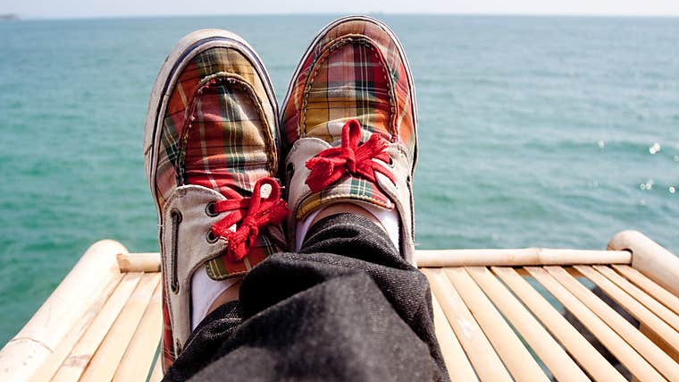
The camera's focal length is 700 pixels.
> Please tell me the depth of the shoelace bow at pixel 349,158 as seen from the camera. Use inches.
20.9 in.
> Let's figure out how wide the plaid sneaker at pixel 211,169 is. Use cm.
10.3 cm.
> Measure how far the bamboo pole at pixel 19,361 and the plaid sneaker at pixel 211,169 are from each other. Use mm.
202 mm.
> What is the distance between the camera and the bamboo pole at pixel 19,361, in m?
0.508 m.
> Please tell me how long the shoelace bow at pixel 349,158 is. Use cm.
7.0 cm.
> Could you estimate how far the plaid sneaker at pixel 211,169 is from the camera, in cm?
54.8 cm.
